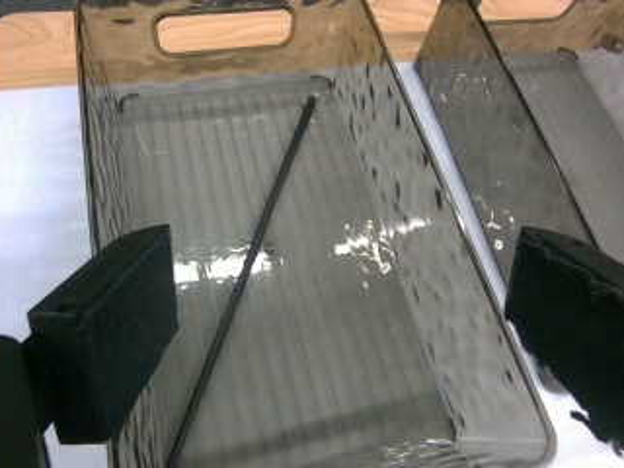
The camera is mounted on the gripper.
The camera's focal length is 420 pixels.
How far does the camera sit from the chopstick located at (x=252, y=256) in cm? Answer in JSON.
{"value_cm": 24.6}
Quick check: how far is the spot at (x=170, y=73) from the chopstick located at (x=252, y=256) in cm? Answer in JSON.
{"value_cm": 13.4}
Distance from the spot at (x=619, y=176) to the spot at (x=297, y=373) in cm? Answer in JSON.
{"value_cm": 27.7}
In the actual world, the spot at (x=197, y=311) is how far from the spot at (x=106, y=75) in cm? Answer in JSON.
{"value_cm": 15.2}
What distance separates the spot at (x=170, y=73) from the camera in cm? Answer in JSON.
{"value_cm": 27.4}
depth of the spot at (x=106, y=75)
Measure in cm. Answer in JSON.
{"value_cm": 25.0}
